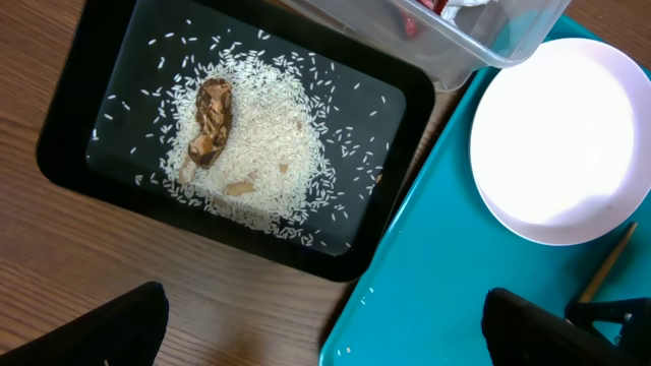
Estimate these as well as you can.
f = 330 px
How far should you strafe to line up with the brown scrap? 91 mm to the left.
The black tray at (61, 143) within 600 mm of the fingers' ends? Yes.
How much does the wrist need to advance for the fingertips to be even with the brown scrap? About 188 mm.
